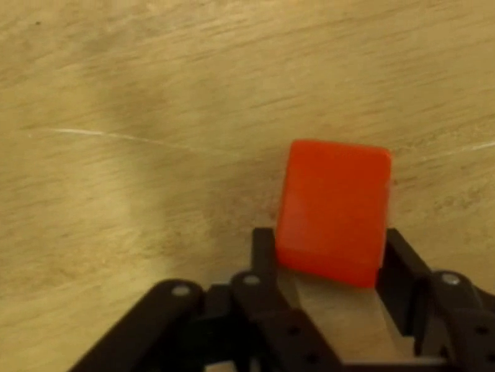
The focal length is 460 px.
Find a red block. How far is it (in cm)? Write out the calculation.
Pixel: (335, 199)
Opposite edges: (325, 277), (340, 142)
Apparent size = √((340 − 325)² + (277 − 142)²) = 136 px
Real size ≈ 4.2 cm
Depth = focal length × real size ÷ apparent size = 460 × 4.2 ÷ 136 = 14.2 cm
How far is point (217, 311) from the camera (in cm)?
11.9
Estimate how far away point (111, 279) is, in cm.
17.9
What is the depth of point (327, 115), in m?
0.162
